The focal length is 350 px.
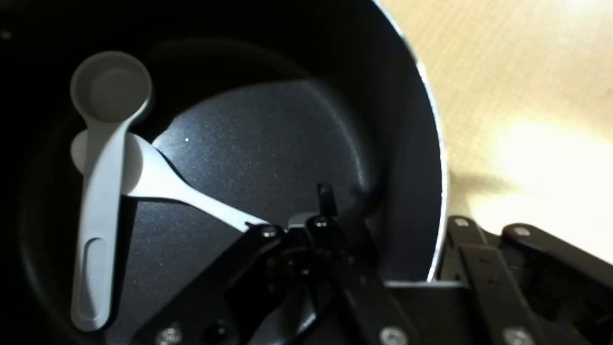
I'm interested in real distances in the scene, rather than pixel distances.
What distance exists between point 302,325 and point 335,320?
0.106 meters

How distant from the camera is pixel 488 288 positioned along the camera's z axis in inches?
3.40

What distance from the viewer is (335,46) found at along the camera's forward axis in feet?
0.561

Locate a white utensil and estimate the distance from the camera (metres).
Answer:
(176, 188), 0.194 metres

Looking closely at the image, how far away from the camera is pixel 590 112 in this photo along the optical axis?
0.227 meters

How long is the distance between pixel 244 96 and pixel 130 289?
0.402 ft

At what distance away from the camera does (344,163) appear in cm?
20.1

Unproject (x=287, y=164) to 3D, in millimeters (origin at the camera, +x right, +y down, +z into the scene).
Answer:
(-12, -6, 201)

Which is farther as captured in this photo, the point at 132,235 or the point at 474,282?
the point at 132,235

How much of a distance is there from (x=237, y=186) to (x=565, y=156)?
0.661 ft

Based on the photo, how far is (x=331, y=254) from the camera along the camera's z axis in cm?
10.0

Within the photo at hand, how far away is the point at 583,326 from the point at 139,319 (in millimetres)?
188

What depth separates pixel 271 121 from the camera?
8.06 inches

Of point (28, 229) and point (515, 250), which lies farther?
point (28, 229)

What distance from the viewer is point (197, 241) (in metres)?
0.193

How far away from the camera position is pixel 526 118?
0.224 m

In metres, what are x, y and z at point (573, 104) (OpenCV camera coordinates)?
(0.171, -0.045, 0.228)

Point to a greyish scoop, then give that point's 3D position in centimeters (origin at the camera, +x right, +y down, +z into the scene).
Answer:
[100, 211], at (-10.9, 1.9, 18.3)

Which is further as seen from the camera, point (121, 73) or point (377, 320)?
point (121, 73)
